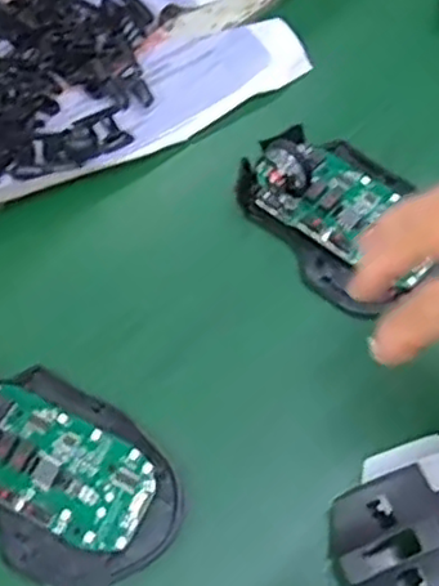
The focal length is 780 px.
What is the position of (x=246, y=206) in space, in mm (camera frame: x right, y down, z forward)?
(13, -43, 388)

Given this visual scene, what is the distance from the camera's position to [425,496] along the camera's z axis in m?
0.302

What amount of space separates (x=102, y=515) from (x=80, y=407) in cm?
4.9

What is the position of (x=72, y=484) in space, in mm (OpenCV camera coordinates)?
(-62, 80, 331)

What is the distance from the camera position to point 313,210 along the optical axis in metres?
0.378

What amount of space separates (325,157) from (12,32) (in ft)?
0.653

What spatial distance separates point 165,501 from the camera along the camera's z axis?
0.334 meters

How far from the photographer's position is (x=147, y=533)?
1.071ft

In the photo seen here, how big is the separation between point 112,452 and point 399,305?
14.3 centimetres

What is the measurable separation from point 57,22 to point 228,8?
10.1 centimetres

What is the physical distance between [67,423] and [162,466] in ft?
0.150

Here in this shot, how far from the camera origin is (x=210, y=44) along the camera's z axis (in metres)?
0.435

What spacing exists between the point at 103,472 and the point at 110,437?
0.015m

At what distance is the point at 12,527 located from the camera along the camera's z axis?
0.332 meters

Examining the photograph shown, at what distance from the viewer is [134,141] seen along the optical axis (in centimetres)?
41.4

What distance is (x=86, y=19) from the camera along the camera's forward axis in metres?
0.439

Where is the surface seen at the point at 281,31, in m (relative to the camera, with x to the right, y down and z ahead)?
(0.034, -0.147, 0.430)

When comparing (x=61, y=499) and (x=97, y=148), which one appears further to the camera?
(x=97, y=148)

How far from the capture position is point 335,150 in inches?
15.80

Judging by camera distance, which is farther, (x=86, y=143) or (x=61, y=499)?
(x=86, y=143)
